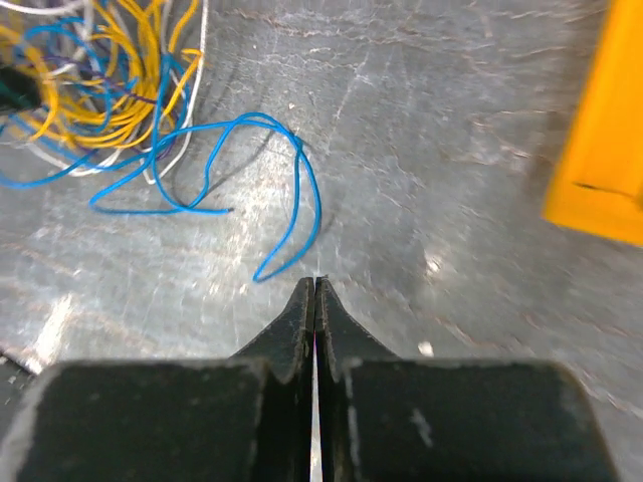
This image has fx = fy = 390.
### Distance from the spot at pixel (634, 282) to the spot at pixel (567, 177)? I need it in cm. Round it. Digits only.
7

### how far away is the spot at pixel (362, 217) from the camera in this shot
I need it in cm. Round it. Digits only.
19

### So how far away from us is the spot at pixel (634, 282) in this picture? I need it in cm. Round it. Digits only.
17

